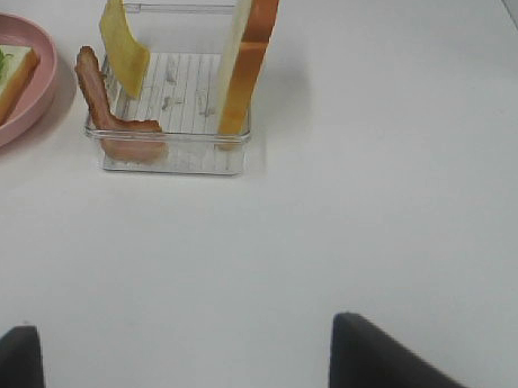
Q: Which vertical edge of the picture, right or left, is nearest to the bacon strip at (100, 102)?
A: Left.
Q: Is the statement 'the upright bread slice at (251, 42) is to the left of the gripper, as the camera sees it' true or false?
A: False.
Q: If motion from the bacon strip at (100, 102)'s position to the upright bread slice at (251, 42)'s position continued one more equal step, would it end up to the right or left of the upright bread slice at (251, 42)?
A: Right.
